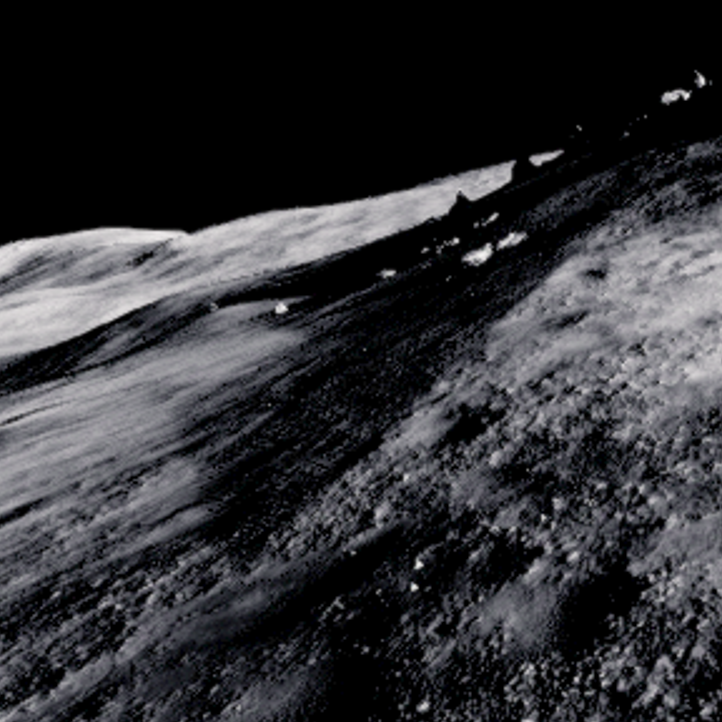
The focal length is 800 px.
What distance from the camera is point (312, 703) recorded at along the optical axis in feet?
11.8

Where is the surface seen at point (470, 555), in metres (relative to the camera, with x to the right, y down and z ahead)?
(0.63, 1.10, 4.54)

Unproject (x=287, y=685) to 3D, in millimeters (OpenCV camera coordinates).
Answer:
(-308, 1483, 3858)

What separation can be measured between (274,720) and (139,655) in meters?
1.67

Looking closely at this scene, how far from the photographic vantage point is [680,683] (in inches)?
105

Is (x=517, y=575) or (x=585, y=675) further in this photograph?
(x=517, y=575)

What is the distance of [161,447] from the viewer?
39.2ft

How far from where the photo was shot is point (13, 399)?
23860 millimetres

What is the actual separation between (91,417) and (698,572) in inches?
588

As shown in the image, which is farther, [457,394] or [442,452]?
[457,394]

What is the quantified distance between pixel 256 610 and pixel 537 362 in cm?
440

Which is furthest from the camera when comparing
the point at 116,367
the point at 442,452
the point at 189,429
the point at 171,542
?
the point at 116,367

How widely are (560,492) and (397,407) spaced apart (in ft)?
11.9

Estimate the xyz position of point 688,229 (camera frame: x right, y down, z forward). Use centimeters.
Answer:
(622, -251, 1436)

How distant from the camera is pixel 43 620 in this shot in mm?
6305

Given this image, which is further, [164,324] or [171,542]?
[164,324]

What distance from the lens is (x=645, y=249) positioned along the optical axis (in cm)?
1330

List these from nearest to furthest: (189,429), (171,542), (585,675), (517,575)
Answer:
(585,675)
(517,575)
(171,542)
(189,429)

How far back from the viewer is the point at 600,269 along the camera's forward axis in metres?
12.4

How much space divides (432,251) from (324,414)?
18.7 meters

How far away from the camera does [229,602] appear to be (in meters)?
5.29

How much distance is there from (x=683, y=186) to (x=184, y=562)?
53.8 ft

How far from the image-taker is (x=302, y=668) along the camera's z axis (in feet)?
13.0
